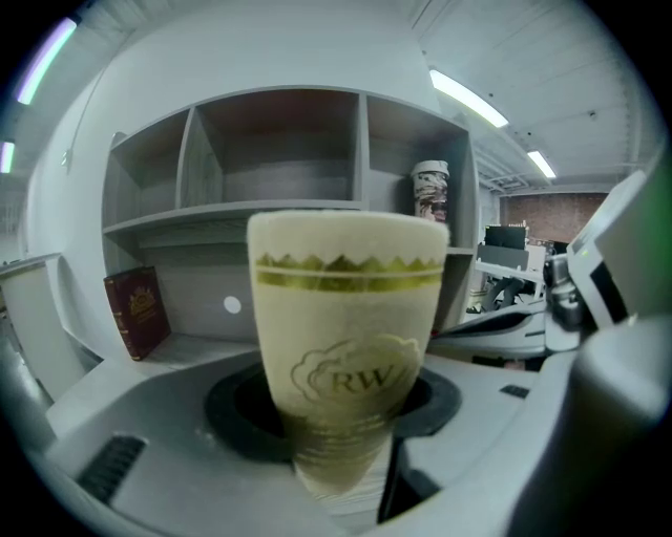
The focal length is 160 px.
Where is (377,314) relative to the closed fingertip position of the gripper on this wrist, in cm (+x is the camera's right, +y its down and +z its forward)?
(0.4, -4.0, -6.6)

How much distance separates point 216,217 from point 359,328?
1.105 feet

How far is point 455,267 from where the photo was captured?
1.043 ft

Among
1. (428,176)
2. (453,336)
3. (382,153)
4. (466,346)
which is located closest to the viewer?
(466,346)

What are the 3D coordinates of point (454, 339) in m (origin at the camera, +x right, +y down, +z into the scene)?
(0.095, 0.056, 0.103)

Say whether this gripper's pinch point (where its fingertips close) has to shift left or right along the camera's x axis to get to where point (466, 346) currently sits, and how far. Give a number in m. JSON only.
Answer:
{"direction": "right", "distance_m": 0.086}

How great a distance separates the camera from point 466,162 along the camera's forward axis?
24.4 cm

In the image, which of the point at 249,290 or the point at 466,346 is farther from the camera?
the point at 249,290

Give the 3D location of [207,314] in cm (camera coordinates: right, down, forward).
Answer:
(-35.2, 12.6, 36.4)

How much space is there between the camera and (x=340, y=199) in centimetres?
34.2

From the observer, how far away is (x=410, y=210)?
1.211 feet

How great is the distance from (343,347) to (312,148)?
403 mm

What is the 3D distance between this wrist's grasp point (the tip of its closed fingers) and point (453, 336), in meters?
0.094

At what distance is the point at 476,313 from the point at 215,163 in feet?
9.218

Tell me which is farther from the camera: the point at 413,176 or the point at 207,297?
the point at 207,297

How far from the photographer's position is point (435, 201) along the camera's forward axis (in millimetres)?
287

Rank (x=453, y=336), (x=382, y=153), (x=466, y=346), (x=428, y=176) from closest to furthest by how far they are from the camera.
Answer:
(x=466, y=346) < (x=453, y=336) < (x=428, y=176) < (x=382, y=153)

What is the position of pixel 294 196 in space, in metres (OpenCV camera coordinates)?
(-0.088, -0.161, 0.330)

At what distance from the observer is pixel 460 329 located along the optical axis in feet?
0.384

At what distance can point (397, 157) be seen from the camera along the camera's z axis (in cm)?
33.6

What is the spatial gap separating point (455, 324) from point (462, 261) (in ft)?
0.486

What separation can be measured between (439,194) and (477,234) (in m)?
0.115

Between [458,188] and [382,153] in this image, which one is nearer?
[458,188]

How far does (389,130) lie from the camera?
0.906 ft

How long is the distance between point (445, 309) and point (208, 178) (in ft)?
2.017

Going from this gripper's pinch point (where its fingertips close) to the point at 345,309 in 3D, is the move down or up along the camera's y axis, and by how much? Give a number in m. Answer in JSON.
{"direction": "up", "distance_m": 0.042}

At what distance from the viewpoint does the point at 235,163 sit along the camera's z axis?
29.4 centimetres
